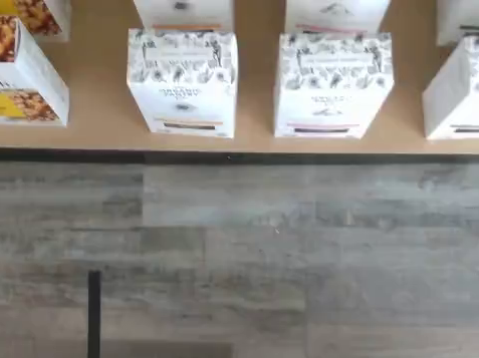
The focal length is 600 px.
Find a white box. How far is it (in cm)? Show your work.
Position in the image: (181, 72)
Edge pixels: (127, 80), (236, 85)
Size in the image = sqrt((236 - 127)^2 + (85 - 80)^2) = 109 px
Real size ≈ 12.3 cm
Depth = focal length * real size / size in the image = 600 * 12.3 / 109 = 67.7 cm
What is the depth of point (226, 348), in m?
0.89
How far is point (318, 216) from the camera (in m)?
0.90
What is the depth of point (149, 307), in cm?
90.7
